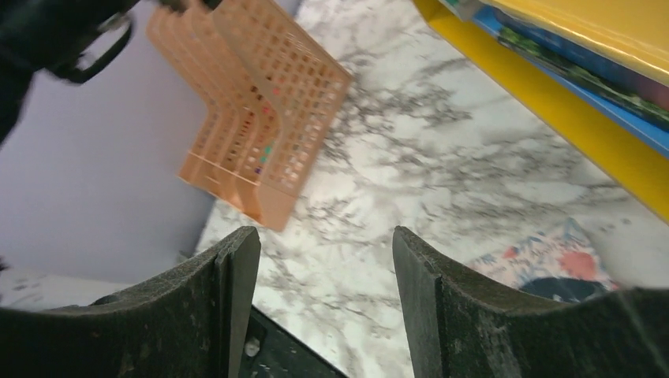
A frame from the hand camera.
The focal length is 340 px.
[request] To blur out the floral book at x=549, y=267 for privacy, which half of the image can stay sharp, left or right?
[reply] left
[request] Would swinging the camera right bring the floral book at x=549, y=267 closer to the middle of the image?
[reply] yes
